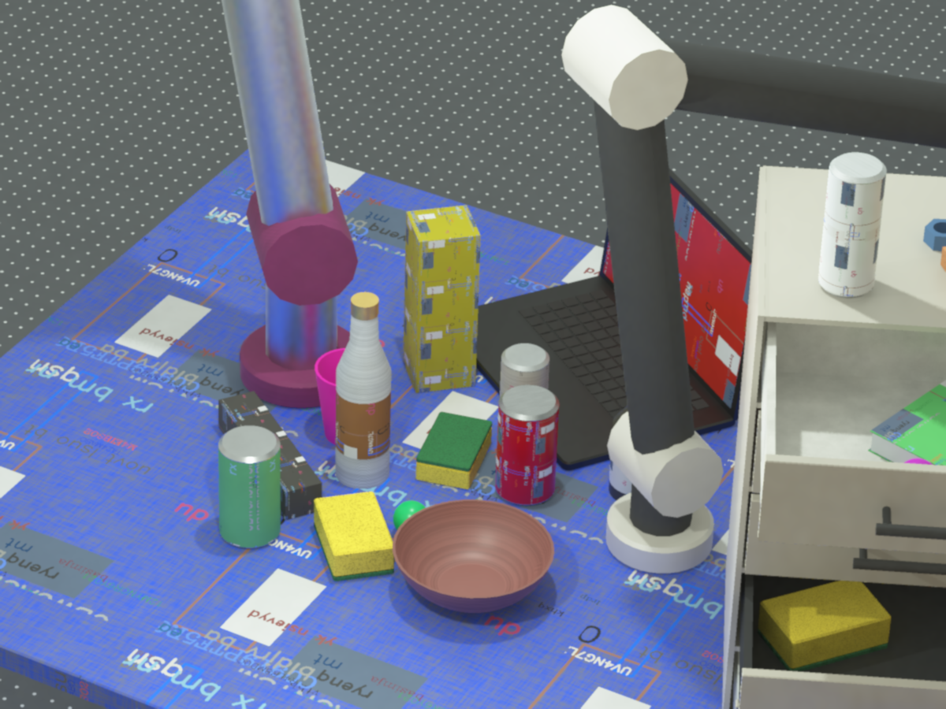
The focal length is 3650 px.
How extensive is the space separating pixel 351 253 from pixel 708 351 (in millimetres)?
433

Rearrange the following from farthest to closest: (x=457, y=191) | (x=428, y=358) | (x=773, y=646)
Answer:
1. (x=457, y=191)
2. (x=428, y=358)
3. (x=773, y=646)

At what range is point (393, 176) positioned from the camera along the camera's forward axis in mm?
5957

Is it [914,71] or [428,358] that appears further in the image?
[914,71]

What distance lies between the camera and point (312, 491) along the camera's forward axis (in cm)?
397.0

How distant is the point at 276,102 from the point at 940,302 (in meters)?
0.85

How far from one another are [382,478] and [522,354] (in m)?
0.21

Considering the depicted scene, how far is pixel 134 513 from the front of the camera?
3.98 metres

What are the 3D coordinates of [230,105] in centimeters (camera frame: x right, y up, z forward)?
(-40.7, 41.9, 612.8)

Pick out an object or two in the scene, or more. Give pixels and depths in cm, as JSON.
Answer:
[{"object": "box", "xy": [441, 298], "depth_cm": 411.5}]

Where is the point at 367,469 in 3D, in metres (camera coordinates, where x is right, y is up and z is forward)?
(-0.116, -0.126, 4.013)

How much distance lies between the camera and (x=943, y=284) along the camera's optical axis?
11.413ft

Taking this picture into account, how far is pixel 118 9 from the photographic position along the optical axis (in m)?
6.39

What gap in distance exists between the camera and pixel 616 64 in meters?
3.53

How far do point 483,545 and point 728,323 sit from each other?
414mm

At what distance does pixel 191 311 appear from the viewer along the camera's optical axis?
430.7cm

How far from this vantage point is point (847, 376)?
3.52m

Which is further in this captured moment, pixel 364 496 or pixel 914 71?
pixel 914 71
